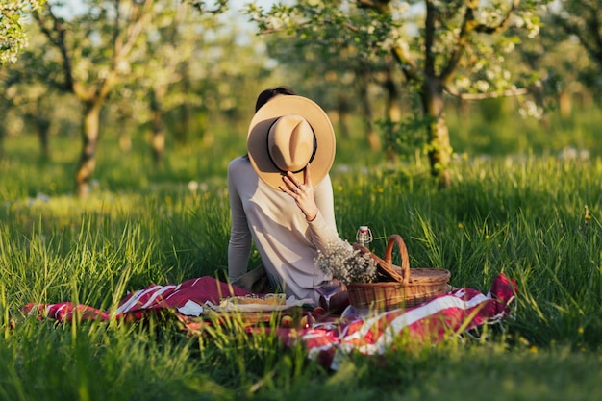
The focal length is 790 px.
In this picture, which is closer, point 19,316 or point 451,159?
point 19,316

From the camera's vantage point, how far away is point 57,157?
20094mm

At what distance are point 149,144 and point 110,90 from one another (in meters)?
11.3

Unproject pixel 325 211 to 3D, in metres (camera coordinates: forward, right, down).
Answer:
(4.73, 0.15, 0.06)

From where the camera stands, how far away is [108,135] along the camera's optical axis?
3412 centimetres

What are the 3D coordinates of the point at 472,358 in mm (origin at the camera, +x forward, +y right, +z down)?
(3387, 733, 674)

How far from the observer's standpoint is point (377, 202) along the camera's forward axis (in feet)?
21.1

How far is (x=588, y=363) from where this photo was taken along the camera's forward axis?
10.7 ft

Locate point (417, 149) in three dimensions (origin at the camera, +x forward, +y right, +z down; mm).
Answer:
(7504, 1106, -483)

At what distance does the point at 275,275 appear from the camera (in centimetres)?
498

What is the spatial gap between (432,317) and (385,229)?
202 centimetres

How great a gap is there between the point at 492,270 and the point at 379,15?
8.43ft

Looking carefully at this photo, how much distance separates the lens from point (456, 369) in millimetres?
3250

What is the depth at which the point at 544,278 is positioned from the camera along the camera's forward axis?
4.55m

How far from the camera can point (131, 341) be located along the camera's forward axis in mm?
3969

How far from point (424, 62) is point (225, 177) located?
6.55 m

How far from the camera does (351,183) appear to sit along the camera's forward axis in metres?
7.82

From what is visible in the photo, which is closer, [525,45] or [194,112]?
[525,45]

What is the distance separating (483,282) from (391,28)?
2663 millimetres

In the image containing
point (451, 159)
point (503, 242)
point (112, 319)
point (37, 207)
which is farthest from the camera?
point (37, 207)

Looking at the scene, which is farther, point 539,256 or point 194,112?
point 194,112

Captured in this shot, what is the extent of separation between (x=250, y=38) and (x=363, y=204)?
1472 cm

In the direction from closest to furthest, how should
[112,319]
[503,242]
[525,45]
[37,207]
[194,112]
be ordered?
[112,319] < [503,242] < [37,207] < [525,45] < [194,112]
